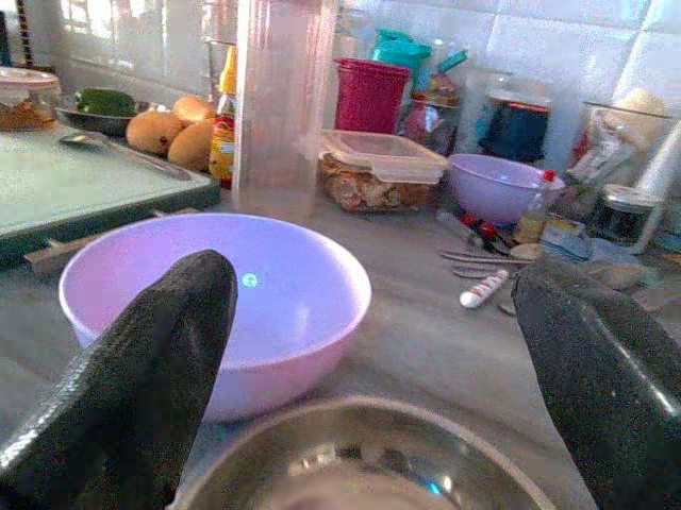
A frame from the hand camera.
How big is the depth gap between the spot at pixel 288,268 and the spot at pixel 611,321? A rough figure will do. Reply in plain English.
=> Approximately 21 centimetres.
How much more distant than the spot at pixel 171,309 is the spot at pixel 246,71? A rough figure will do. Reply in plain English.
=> Around 29 centimetres, I think.
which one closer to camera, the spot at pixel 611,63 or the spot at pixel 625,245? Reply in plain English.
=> The closer one is the spot at pixel 625,245.
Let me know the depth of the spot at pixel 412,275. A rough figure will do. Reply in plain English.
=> Roughly 37 centimetres.
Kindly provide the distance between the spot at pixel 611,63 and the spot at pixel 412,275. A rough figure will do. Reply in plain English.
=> I get 46 centimetres.
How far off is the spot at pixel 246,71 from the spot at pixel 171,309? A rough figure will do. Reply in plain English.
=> roughly 33 centimetres
